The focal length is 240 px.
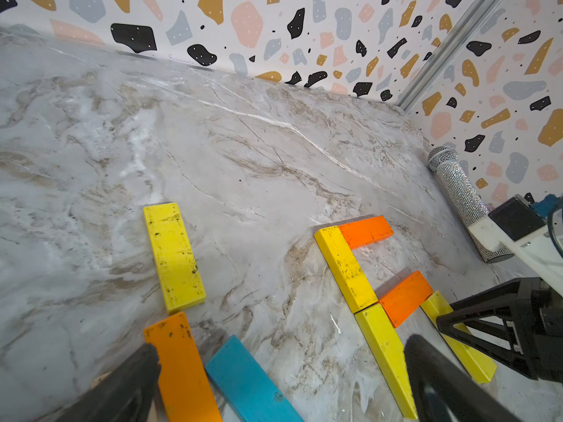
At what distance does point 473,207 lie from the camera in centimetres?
42.2

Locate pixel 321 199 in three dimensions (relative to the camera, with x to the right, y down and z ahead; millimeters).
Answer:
(54, -13, 325)

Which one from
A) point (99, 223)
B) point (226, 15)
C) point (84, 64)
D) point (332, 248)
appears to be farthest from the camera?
point (226, 15)

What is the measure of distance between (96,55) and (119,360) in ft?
1.131

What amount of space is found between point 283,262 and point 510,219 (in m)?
0.208

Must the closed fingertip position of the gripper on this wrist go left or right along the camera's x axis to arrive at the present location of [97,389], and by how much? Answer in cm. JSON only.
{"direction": "left", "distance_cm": 5.3}

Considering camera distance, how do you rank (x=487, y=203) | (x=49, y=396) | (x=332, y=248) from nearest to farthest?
(x=49, y=396)
(x=332, y=248)
(x=487, y=203)

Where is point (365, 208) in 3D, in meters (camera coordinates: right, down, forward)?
(0.123, -0.003, 0.355)

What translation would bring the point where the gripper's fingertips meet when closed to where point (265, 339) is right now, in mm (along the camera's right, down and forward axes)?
(-10, 49, 105)

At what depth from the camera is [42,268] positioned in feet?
0.536

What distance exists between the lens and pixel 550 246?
0.202 metres

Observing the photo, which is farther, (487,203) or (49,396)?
(487,203)

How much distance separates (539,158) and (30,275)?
771 mm

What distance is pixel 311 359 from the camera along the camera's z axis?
0.205 metres

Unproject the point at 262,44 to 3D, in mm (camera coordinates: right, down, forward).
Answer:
(-35, -279, 434)

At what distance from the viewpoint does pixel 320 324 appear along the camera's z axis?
22.6 centimetres

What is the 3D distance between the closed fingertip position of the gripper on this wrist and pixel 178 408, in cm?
9.9

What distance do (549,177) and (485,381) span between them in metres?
0.443

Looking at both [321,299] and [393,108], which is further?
[393,108]

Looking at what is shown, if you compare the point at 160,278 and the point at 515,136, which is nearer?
the point at 160,278

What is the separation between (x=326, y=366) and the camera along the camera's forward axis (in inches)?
8.14

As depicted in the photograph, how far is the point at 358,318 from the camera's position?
9.50 inches

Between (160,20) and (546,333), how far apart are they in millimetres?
550

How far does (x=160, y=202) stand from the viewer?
228 mm

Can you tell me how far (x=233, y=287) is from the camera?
211 millimetres

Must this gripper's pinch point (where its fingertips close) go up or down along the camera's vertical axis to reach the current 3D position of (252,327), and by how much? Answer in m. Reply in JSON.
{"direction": "down", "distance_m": 0.040}

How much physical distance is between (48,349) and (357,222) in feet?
0.993
